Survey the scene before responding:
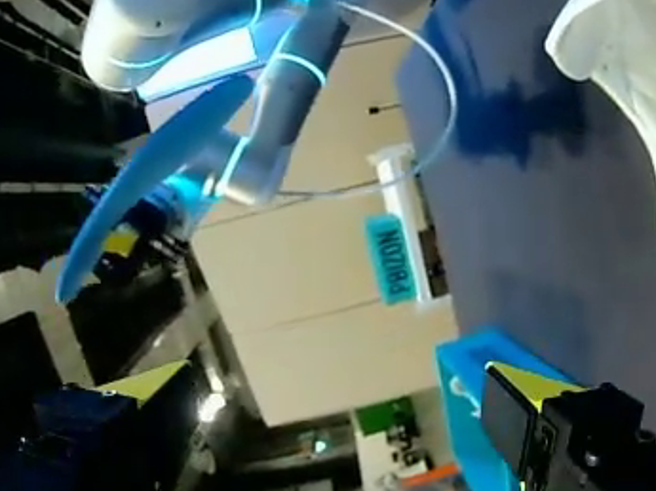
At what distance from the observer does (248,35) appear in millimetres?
1734

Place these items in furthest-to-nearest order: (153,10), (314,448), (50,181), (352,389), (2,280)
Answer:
1. (314,448)
2. (50,181)
3. (2,280)
4. (352,389)
5. (153,10)

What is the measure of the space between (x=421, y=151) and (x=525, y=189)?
1.708 feet

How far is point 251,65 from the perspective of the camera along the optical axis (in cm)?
192.8

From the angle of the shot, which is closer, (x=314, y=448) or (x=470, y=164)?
(x=470, y=164)

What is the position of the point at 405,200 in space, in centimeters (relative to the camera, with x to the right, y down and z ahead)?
(37.0, -21.0, 187.7)

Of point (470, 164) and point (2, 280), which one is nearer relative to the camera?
point (470, 164)

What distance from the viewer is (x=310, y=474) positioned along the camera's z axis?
23.319 feet

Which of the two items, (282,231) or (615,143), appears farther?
(282,231)

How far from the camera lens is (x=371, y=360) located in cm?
270.0

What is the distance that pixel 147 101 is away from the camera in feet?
6.638

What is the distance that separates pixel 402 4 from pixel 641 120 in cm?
227.9

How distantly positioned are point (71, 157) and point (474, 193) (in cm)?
630.3

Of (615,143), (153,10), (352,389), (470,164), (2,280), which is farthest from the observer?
(2,280)

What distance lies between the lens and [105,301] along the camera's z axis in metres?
5.878

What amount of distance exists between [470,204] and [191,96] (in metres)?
1.805

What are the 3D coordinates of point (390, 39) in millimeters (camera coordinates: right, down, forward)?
(353, -1167, 2050)

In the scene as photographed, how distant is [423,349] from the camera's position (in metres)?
2.682

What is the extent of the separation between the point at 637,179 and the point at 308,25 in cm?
51.1

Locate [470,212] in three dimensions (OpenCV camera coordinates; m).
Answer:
(0.288, -0.065, 0.777)

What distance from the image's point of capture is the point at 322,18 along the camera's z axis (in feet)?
1.858

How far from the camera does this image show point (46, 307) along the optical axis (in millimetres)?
4562

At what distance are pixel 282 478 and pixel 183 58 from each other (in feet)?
25.547
